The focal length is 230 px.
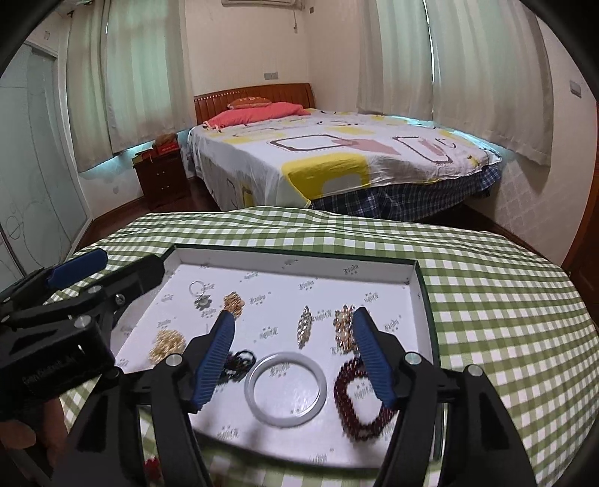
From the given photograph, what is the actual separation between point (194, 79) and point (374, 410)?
2.67m

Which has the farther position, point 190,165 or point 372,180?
point 190,165

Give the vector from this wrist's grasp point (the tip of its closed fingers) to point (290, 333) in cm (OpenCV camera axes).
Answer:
(-0.3, 4.0, 9.3)

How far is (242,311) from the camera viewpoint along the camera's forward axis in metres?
0.25

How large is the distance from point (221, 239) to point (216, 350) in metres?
0.30

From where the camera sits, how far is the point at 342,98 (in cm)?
194.7

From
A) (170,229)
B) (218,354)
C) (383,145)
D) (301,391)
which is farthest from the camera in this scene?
(383,145)

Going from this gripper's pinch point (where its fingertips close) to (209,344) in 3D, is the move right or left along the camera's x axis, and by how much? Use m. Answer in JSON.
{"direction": "left", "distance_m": 0.036}

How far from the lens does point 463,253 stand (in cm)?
28.4

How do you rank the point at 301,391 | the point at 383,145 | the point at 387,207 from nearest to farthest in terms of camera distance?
1. the point at 301,391
2. the point at 387,207
3. the point at 383,145

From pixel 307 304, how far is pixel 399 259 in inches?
4.67

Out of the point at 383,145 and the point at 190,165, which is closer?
the point at 383,145

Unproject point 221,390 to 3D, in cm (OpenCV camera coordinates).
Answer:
(-6.4, 12.0, 17.6)

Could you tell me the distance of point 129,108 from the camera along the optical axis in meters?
1.43

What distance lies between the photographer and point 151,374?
67 mm

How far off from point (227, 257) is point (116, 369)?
24.3 centimetres

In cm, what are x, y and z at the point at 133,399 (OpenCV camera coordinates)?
(-5.9, 5.3, 5.7)

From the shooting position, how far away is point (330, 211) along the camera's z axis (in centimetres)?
51.9

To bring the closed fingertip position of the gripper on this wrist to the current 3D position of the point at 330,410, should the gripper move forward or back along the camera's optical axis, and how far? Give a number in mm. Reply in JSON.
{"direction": "forward", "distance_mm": 27}

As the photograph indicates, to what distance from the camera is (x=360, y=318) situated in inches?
4.26

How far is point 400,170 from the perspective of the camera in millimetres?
565

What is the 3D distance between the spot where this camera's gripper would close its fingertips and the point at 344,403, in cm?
9.2

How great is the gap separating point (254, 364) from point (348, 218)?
330 mm

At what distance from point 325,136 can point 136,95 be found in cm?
208.6

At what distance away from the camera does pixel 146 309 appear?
255 mm

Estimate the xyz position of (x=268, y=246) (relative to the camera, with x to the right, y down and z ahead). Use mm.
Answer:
(-34, -16, 337)

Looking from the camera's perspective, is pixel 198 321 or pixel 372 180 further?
pixel 372 180
